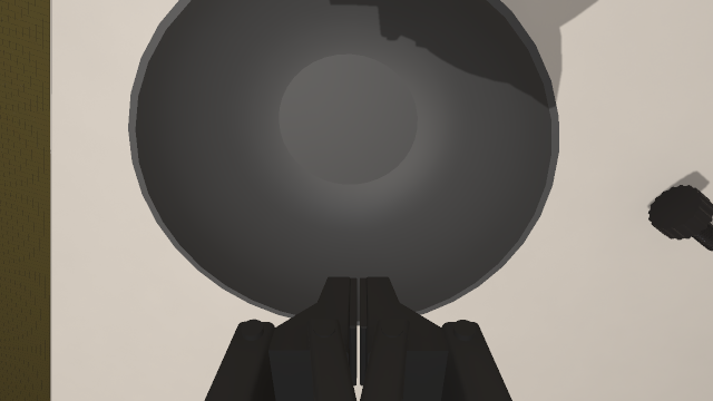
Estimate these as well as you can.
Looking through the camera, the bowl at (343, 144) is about 26.3 centimetres away.
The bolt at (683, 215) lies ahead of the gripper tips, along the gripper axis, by 12.3 centimetres.
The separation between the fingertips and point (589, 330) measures 27.2 centimetres.
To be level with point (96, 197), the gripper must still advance 15.5 centimetres.
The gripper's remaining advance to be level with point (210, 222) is 11.4 centimetres.
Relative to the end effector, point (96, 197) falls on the left.
